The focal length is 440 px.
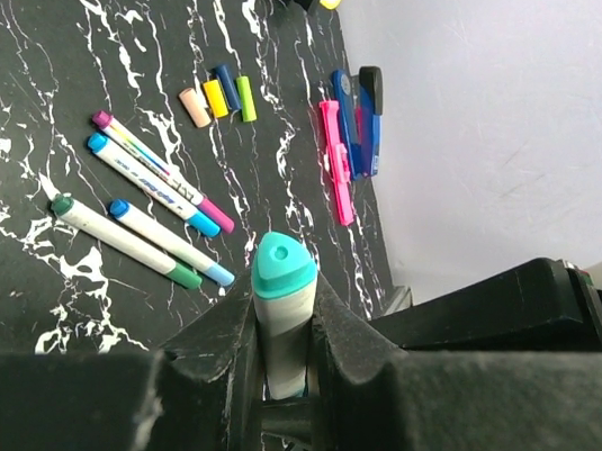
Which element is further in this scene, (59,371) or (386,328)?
(386,328)

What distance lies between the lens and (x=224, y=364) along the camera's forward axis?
6.7 cm

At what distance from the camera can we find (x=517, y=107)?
595 millimetres

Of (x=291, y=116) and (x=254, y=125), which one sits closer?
(x=254, y=125)

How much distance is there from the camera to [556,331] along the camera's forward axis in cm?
13.2

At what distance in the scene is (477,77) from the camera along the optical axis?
606mm

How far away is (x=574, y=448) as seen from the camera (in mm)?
30

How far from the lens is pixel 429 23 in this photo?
24.18 inches

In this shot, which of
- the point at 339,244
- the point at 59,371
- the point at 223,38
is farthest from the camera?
the point at 339,244

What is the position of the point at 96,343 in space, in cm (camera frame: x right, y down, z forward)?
(-12.3, 7.1, 26.1)

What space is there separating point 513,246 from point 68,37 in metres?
0.617

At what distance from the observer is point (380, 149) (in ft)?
2.281

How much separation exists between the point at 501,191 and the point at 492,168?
37 millimetres

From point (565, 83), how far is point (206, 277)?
51.5 cm

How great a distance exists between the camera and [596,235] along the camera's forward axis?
1.960ft

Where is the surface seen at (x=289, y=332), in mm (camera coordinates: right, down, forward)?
(-3, 27, 111)

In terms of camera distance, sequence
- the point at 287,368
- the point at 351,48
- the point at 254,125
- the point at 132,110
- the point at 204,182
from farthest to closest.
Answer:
1. the point at 351,48
2. the point at 254,125
3. the point at 204,182
4. the point at 132,110
5. the point at 287,368

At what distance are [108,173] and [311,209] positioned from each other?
0.254 meters

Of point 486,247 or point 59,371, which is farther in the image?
point 486,247

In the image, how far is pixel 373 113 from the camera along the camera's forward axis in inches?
22.60

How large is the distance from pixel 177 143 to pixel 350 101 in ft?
1.034

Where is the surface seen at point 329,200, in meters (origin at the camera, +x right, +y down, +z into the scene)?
(0.034, -0.030, 0.535)

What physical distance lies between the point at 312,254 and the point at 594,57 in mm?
425
